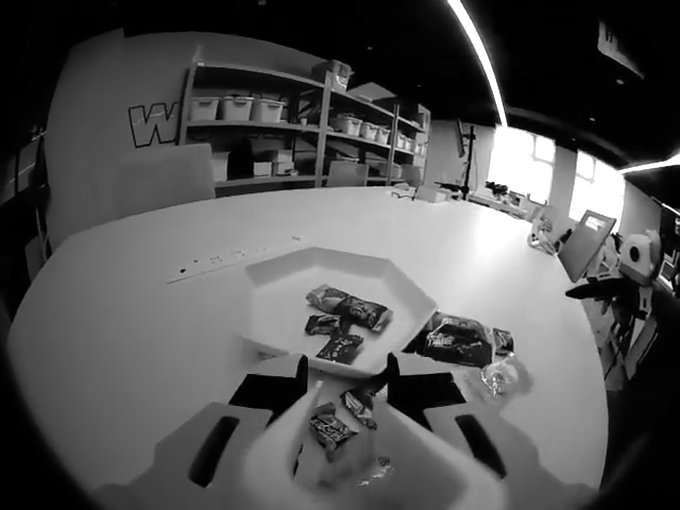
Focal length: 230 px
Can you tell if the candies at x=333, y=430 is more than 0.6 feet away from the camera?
No

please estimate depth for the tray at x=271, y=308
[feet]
Approximately 0.7 feet

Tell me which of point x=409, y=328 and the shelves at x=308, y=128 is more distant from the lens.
The shelves at x=308, y=128

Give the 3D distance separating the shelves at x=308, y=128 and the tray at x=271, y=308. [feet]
Approximately 7.6 feet

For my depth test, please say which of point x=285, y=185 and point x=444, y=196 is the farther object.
Point x=285, y=185

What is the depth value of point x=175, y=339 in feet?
Approximately 0.5 feet

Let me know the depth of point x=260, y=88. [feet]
Approximately 6.1 feet

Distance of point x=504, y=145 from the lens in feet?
Approximately 12.3 feet

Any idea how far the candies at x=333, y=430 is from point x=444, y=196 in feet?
Approximately 4.7 feet

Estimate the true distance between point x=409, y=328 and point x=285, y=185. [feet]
Approximately 9.0 feet

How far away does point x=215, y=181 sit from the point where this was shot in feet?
Approximately 5.7 feet

